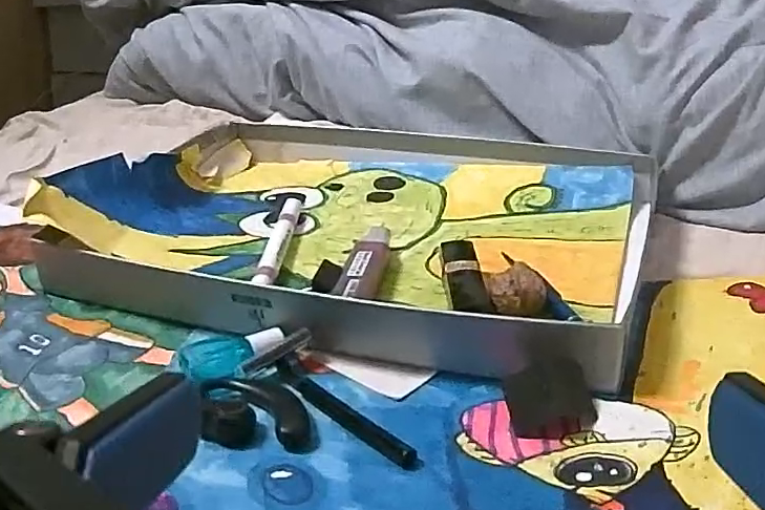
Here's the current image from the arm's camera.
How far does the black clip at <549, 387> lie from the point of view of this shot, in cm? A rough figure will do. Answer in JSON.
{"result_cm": 33}
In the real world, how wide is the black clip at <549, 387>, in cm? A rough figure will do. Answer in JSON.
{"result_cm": 4}
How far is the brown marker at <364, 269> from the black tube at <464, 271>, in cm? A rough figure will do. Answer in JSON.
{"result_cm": 5}
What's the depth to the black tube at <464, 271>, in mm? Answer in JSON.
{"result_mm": 409}
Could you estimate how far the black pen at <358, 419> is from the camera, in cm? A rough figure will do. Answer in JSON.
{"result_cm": 32}
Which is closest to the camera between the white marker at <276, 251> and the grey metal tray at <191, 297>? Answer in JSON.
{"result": "grey metal tray"}
